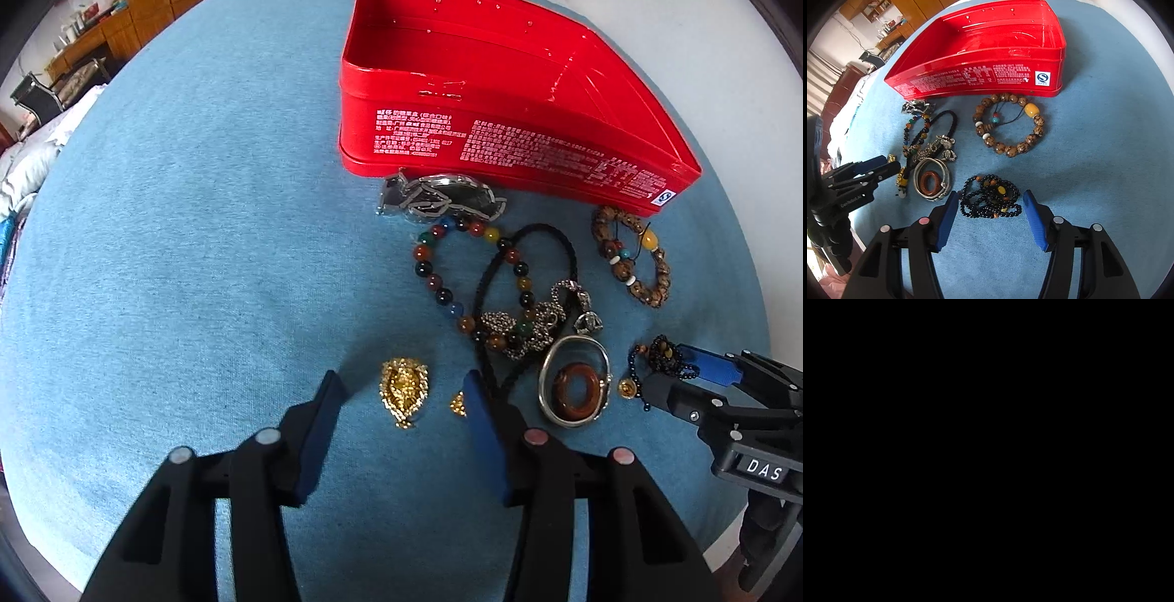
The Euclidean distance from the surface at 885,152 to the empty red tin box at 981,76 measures 0.19 metres.
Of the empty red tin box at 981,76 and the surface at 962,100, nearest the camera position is the empty red tin box at 981,76.
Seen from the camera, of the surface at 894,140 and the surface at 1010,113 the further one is the surface at 894,140.
